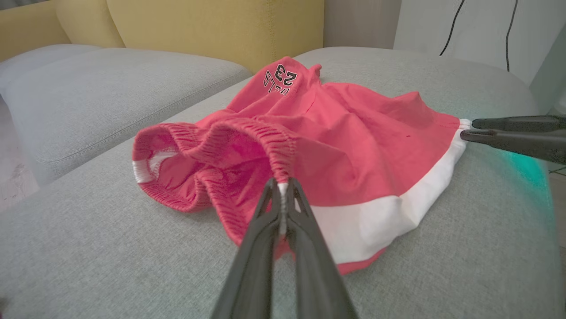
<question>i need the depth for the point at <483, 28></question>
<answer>719 mm</answer>
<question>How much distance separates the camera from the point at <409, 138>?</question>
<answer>217 mm</answer>
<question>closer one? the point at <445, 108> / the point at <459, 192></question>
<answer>the point at <459, 192></answer>
